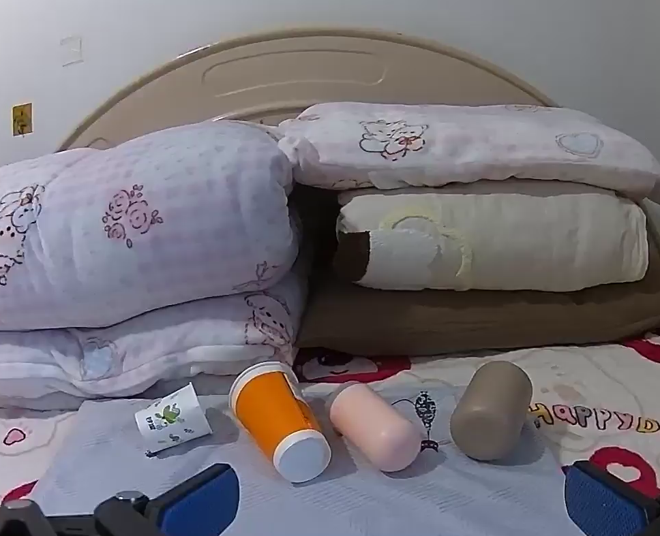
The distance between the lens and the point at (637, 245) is 67 centimetres.
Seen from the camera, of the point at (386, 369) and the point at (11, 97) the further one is the point at (11, 97).
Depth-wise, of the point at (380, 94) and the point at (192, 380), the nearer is the point at (192, 380).
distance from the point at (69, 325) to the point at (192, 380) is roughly 21 centimetres
